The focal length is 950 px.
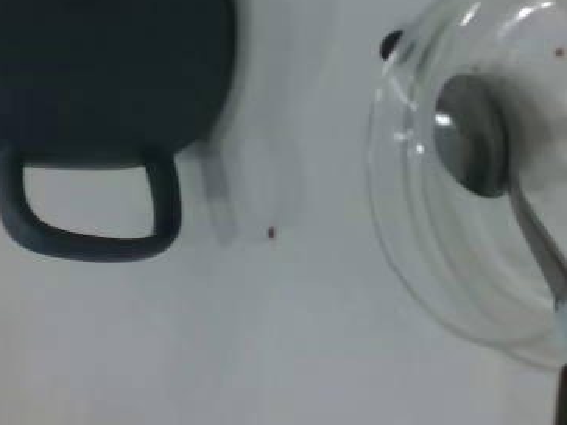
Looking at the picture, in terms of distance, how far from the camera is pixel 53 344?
0.466m

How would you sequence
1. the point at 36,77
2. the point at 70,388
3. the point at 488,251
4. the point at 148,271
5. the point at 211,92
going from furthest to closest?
the point at 70,388 → the point at 148,271 → the point at 211,92 → the point at 36,77 → the point at 488,251

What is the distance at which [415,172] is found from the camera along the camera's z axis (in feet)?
0.778

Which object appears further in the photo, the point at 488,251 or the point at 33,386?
the point at 33,386

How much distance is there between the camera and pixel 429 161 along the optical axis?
23.3cm

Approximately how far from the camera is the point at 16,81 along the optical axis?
264 millimetres

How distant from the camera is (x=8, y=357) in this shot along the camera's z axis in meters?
0.527

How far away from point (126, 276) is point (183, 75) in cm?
12.2

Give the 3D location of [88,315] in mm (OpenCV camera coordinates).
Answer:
(-87, 46, 426)

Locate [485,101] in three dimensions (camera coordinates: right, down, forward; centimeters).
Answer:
(4.4, -2.4, 20.4)

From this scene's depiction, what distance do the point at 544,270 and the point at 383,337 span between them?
0.065m

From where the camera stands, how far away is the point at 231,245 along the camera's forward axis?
316mm

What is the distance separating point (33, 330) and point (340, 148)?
0.279 m

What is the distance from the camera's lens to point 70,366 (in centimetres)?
44.8

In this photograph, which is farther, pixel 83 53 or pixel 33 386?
pixel 33 386

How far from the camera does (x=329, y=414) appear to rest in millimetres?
277

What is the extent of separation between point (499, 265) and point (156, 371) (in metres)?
0.192

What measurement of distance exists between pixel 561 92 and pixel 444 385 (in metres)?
0.080

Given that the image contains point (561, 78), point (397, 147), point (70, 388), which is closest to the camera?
point (561, 78)

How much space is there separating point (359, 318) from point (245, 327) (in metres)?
0.061

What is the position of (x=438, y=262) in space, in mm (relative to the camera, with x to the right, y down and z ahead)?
(38, 12, 233)

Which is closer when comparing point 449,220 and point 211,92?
point 449,220

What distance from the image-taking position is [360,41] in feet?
0.826
